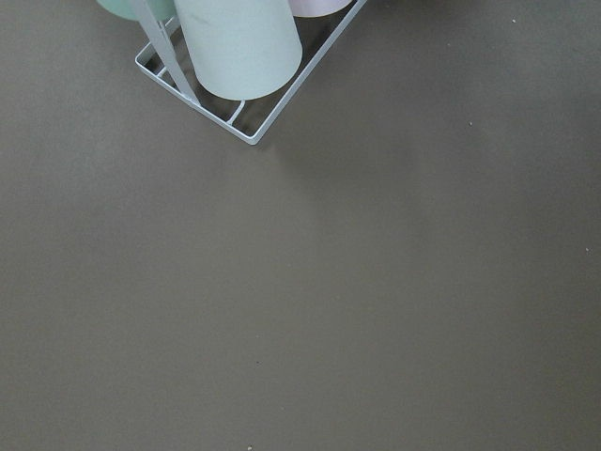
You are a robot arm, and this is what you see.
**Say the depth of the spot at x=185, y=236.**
about 374mm

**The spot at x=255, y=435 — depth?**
about 339mm

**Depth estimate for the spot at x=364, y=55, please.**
about 400mm

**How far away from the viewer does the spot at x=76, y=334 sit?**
about 361mm

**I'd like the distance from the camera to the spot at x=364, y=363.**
about 345mm

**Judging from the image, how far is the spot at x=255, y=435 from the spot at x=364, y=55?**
about 337mm

